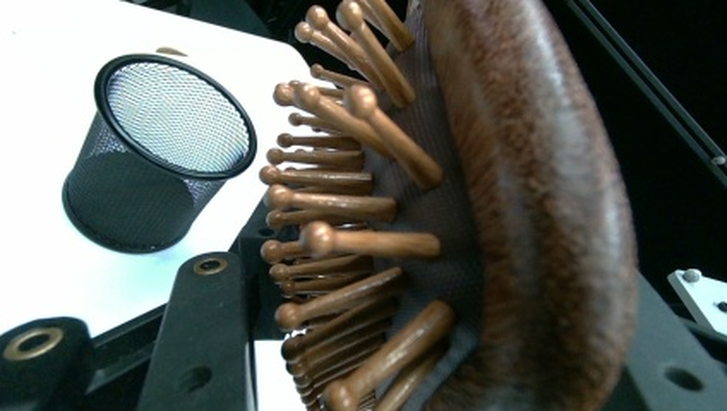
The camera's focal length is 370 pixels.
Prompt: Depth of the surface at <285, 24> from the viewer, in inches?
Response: 50.2

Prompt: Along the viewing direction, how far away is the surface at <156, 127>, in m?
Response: 0.245

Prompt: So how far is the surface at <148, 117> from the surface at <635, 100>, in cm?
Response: 106.2

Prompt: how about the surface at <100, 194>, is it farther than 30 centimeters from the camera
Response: no

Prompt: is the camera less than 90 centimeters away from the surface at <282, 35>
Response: no

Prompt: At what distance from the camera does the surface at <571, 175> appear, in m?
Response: 0.047

